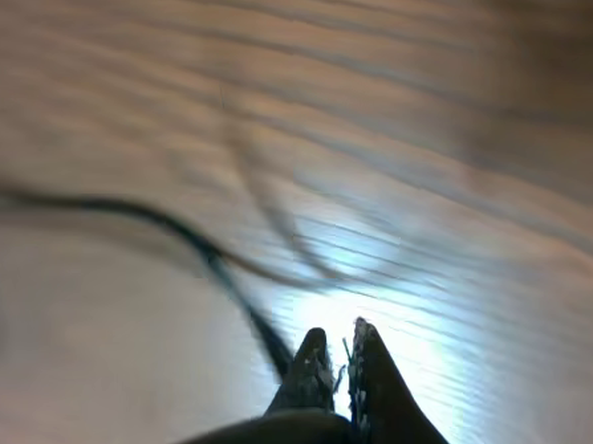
The picture puts point (159,349) at a depth of 22.2 centimetres.
Of point (334,188) and point (33,345), the one sitting further away is point (33,345).
The 3D distance between point (235,157) and point (592,72) comes to 12.9 centimetres.
